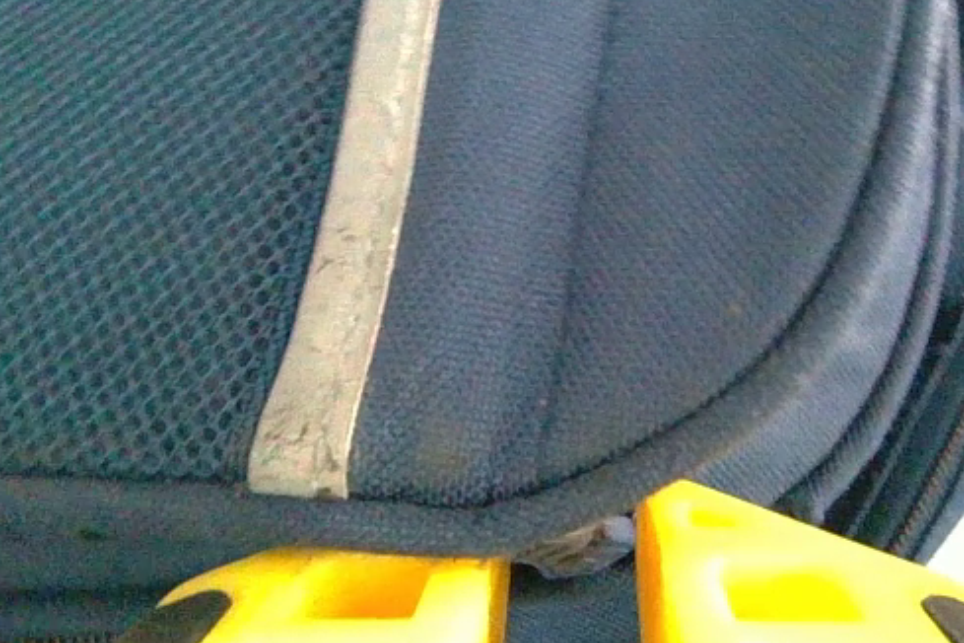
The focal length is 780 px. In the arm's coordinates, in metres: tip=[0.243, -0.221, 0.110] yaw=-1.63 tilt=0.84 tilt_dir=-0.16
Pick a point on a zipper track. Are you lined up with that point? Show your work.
Zipper track: pixel (947, 468)
Spot straight below the gripper: (575, 516)
Offset right in the picture ≈ 0.072 m
Offset up in the picture ≈ 0.010 m
Picture right, in the arm's axes = (cos(yaw), sin(yaw)) = (cos(-1.63), sin(-1.63)) = (-0.059, -0.998)
Picture up, in the arm's axes = (-sin(yaw), cos(yaw)) = (0.998, -0.059)
Move = offset right × picture right + offset up × picture up = 0.072 × (-0.059, -0.998) + 0.010 × (0.998, -0.059) = (0.006, -0.072) m
Goal = tip + move = (0.243, -0.221) + (0.006, -0.072) = (0.249, -0.293) m
Distance to move = √(0.006² + (-0.072)²) = 0.072 m
Lined up (within 0.02 m)? 0.072 ≥ 0.02, so no
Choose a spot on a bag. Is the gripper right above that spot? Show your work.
Bag: pixel (688, 166)
Spot straight below the gripper: (575, 516)
Offset right in the picture ≈ 0.009 m
Offset up in the picture ≈ 0.035 m
Picture right, in the arm's axes = (cos(yaw), sin(yaw)) = (cos(-1.63), sin(-1.63)) = (-0.059, -0.998)
Picture up, in the arm's axes = (-sin(yaw), cos(yaw)) = (0.998, -0.059)
Move = offset right × picture right + offset up × picture up = 0.009 × (-0.059, -0.998) + 0.035 × (0.998, -0.059) = (0.034, -0.011) m
Goal = tip + move = (0.243, -0.221) + (0.034, -0.011) = (0.277, -0.232) m
Distance to move = √(0.034² + (-0.011)²) = 0.036 m
Lined up (within 0.02 m)? 0.036 ≥ 0.02, so no
